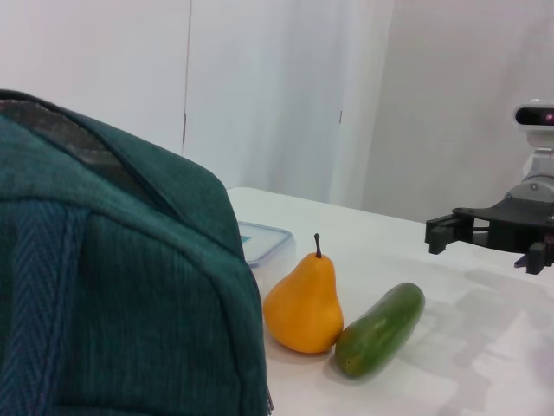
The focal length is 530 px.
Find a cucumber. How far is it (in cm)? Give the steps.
Location: (368, 344)
Opposite edges: (366, 313), (398, 349)
Size in the image = sqrt((398 - 366)**2 + (349 - 313)**2) = 48 px
True size ~ 3.7 cm
Depth = focal length * true size / size in the image = 530 * 3.7 / 48 = 40.9 cm
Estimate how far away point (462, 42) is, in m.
1.455
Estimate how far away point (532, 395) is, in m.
0.400
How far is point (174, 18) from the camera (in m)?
0.738
